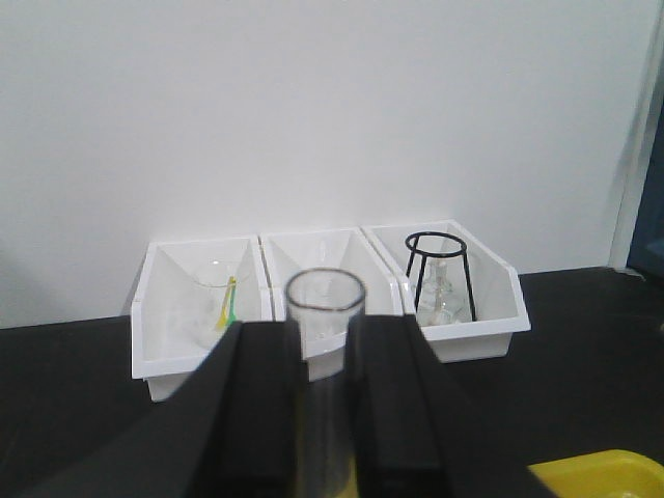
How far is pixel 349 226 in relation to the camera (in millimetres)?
798

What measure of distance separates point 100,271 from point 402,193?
46.1 cm

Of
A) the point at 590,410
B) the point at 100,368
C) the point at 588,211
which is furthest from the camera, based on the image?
the point at 588,211

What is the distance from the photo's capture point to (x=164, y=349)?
0.669m

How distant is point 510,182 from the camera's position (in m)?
0.827

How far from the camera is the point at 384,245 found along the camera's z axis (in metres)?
0.791

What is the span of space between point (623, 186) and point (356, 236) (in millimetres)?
475

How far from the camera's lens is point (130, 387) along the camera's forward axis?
0.617 metres

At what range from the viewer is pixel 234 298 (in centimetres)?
67.1

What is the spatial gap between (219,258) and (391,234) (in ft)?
0.876

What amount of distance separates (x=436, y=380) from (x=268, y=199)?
673 millimetres

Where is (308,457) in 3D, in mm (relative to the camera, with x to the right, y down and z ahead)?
(-2, 46, 104)

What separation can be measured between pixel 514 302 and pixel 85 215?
579 mm

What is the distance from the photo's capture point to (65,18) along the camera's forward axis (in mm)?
616

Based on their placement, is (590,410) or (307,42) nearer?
(590,410)

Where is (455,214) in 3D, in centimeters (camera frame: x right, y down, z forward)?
(21.8, -2.2, 82.8)

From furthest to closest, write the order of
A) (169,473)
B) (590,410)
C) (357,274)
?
1. (357,274)
2. (590,410)
3. (169,473)

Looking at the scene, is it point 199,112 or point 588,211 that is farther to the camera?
point 588,211

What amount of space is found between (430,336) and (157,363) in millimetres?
312

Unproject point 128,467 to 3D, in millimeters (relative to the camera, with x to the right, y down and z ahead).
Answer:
(-25, 31, 66)

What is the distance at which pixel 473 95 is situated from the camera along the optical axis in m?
0.759

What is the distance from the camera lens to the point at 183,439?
7.2 centimetres

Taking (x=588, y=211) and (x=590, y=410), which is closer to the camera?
(x=590, y=410)
